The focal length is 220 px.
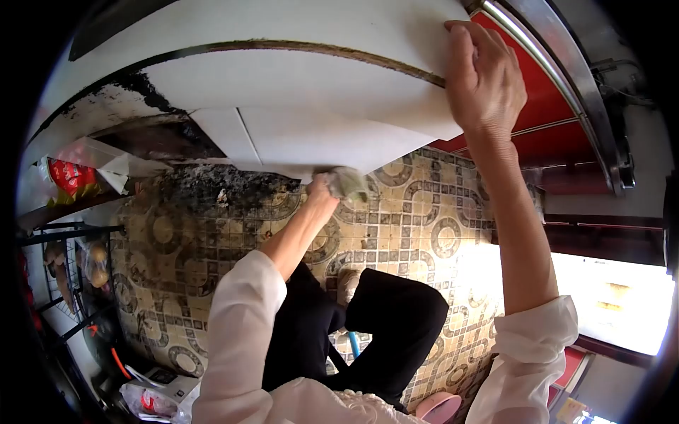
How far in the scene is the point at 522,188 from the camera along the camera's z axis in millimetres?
141

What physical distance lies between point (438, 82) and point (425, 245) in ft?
2.776

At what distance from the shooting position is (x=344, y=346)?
817mm

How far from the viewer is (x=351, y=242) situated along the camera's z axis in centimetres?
80.9

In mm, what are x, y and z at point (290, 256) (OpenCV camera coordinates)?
(-94, 50, 343)

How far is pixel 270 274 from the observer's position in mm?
292

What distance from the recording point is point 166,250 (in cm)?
60.8

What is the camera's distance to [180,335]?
61.2 cm

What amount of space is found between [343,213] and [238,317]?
1.954 feet

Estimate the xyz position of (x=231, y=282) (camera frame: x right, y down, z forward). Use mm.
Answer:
(-162, 80, 263)

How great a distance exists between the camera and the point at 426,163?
897mm

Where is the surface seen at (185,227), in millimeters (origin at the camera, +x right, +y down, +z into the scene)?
(-590, 6, 627)

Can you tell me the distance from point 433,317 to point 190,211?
82.3cm

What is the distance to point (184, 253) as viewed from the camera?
633mm

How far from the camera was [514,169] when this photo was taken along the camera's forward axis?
140 millimetres
